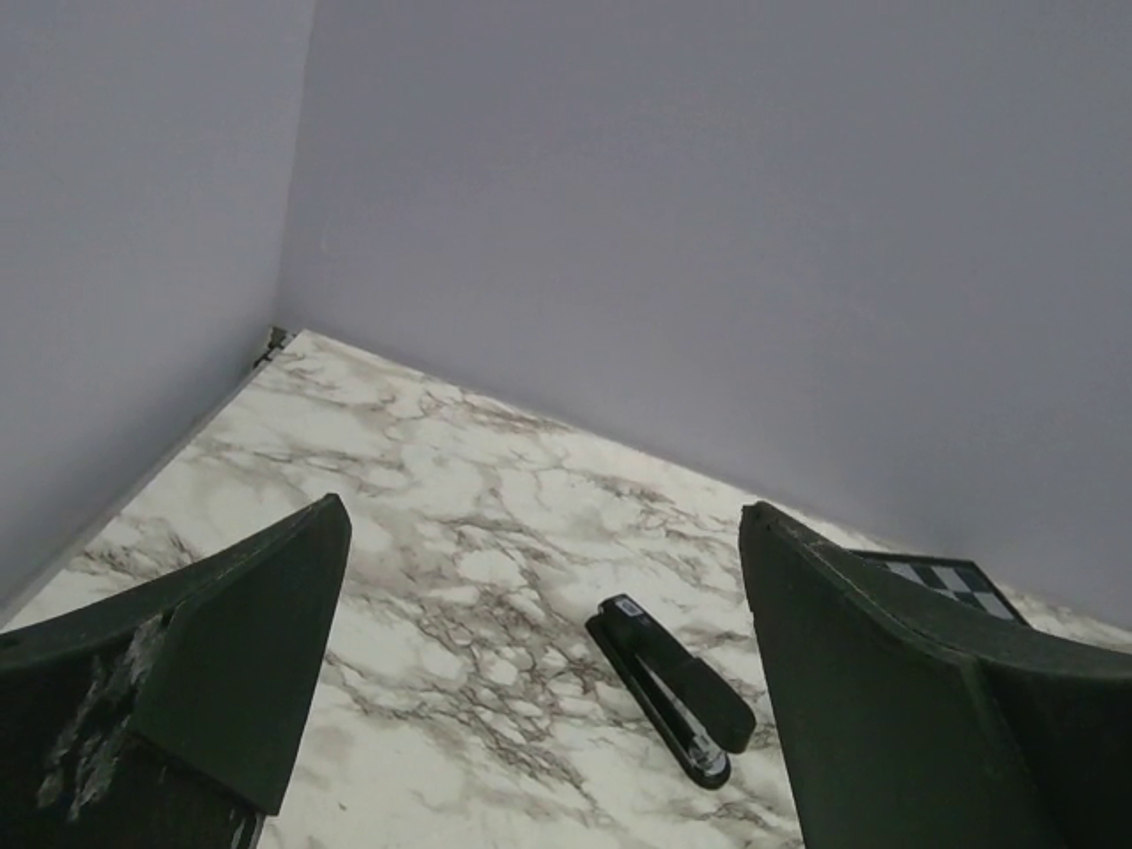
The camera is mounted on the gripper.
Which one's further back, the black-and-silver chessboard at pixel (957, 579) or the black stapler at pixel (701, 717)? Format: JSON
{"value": "black-and-silver chessboard"}

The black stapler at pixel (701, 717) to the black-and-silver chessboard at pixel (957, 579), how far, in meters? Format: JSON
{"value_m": 0.468}

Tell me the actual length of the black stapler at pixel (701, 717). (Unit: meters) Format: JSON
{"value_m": 0.135}

